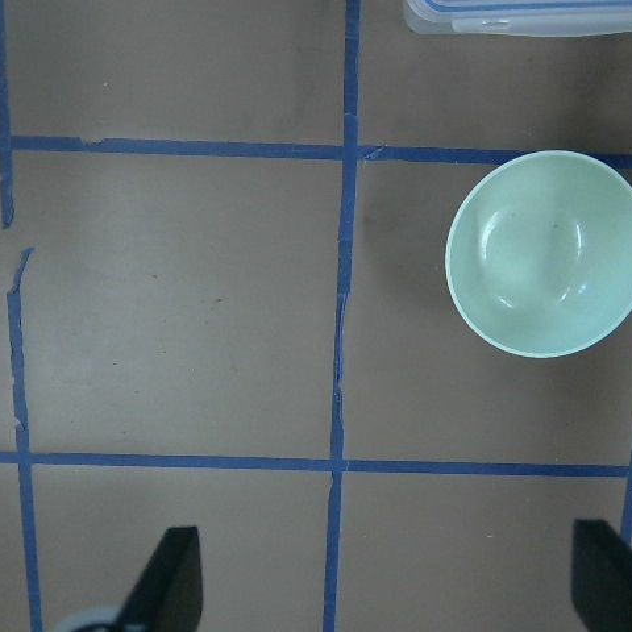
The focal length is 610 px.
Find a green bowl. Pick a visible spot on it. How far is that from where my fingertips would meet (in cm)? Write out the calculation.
Where the fingertips would meet: pixel (382, 536), depth ≈ 16.0 cm
Green bowl: pixel (549, 244), depth ≈ 45.2 cm
Forward = object depth - fingertip depth = 45.2 - 16.0 = 29.2 cm
Right of the fingertips ≈ 14.5 cm
Down from the fingertips ≈ -11.1 cm
Distance = √(forward² + right² + down²) = √(29.2² + 14.5² + (-11.1)²) = 34.4 cm
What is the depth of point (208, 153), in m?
0.440
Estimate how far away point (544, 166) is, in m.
0.406
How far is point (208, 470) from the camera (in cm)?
48.5
